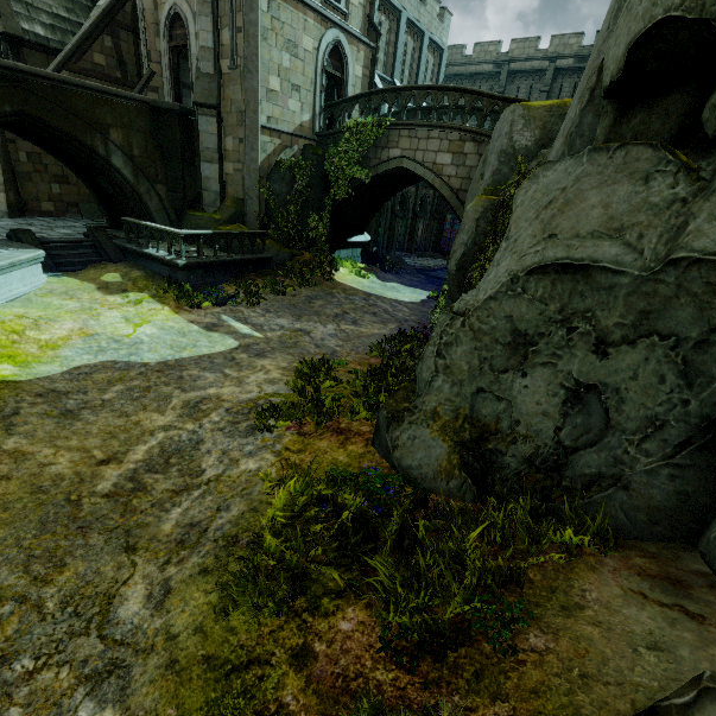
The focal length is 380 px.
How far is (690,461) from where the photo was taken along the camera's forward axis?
3432mm

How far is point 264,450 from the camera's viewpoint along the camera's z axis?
6.21m

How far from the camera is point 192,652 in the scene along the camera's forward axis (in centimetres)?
350

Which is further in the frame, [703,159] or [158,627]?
[703,159]

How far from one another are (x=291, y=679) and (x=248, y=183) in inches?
648

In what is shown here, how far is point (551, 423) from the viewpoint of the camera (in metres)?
4.48

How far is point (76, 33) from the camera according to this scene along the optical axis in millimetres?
18476

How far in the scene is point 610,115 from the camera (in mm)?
5335

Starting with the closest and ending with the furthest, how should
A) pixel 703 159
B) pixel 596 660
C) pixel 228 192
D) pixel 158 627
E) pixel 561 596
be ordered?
pixel 596 660, pixel 561 596, pixel 158 627, pixel 703 159, pixel 228 192

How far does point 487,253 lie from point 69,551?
33.7ft

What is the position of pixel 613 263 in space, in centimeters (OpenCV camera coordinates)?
(274, -102, 409)

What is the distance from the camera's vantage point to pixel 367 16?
723 inches

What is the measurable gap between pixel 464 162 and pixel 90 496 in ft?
49.5

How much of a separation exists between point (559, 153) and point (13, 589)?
990 centimetres

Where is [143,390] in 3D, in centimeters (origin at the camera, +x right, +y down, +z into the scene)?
(-433, 65, 766)

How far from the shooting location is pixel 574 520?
12.1ft

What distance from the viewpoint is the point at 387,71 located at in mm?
24533

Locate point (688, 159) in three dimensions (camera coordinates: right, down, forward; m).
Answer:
(3.53, -2.11, 4.08)

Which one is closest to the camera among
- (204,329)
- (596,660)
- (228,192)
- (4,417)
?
(596,660)

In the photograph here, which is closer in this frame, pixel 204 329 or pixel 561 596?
pixel 561 596

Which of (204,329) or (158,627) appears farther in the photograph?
(204,329)

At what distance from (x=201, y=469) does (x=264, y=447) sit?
1017mm

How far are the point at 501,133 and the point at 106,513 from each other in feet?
42.5
